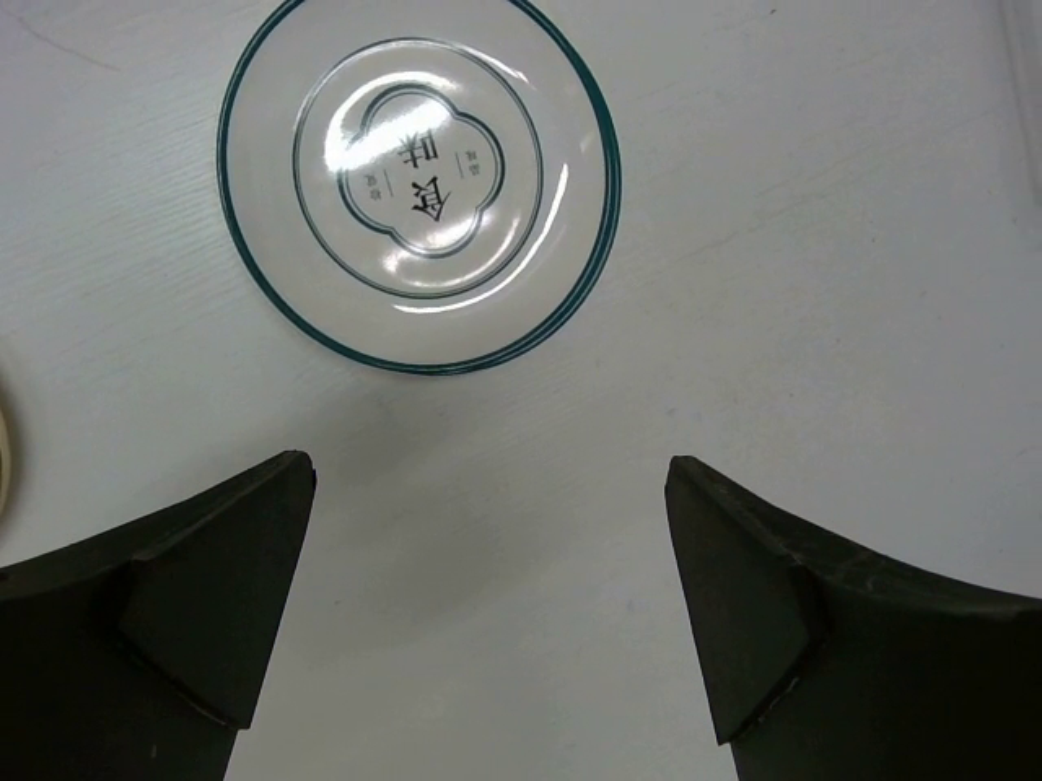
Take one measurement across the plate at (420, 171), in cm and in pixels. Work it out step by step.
Physical span ≈ 19.6 cm
Edges: (220, 187), (621, 187)
Apparent span = 621 − 220 = 401 px
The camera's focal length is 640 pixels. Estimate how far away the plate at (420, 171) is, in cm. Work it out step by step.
Distance = focal length × physical span ÷ apparent span = 640 × 19.6 ÷ 401 = 31.3 cm
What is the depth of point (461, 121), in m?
0.31
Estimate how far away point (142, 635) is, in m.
0.08
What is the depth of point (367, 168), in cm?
30.5
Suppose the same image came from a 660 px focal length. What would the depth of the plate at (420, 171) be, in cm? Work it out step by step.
Distance = focal length × physical span ÷ apparent span = 660 × 19.6 ÷ 401 = 32.3 cm
